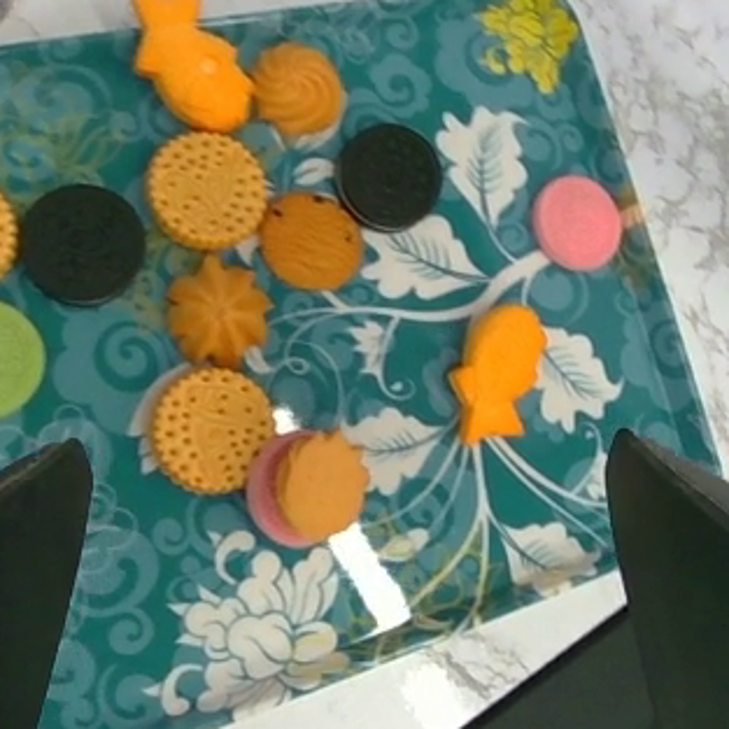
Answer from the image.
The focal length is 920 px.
Relative to the pink cookie located at [576, 215], which way is the teal flowered tray located at [203, 625] in the photo: right or left? left
How must the pink cookie located at [576, 215] translate in the camera frame (left/right, up/down, forward/back) to arrive where the black cookie located at [78, 234] is? Report lengths in mm. A rough figure will do. Positive means right and down and forward. [-204, 18, -76]
Hey, can you tell me if the black cookie located at [78, 234] is narrower than 110 mm? yes
